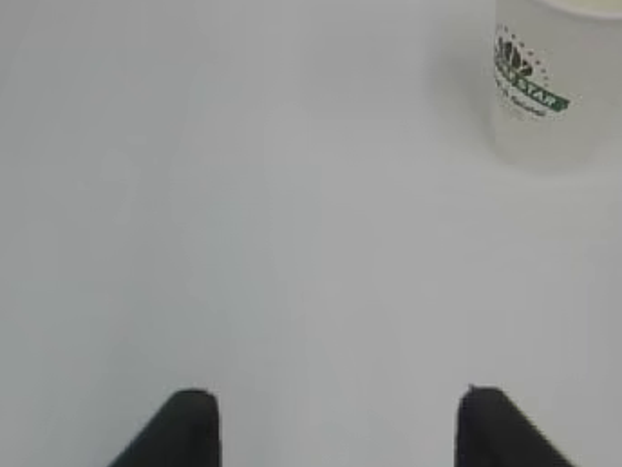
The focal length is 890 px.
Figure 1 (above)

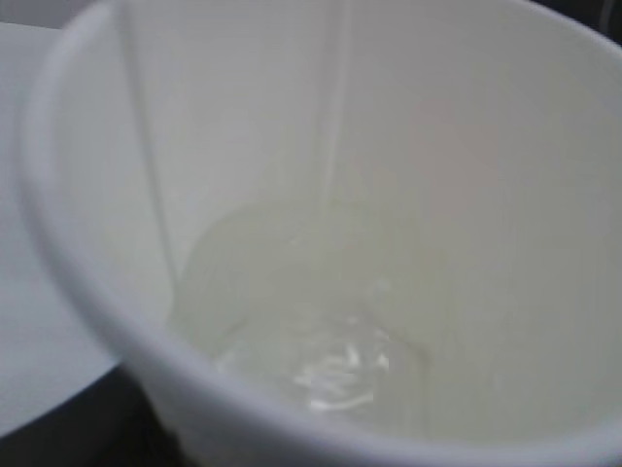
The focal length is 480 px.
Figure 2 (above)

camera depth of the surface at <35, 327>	7.5 inches
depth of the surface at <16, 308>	7.7 inches
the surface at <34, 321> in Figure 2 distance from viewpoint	7.6 inches
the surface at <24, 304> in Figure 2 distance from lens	7.8 inches
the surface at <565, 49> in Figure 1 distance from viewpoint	15.2 inches
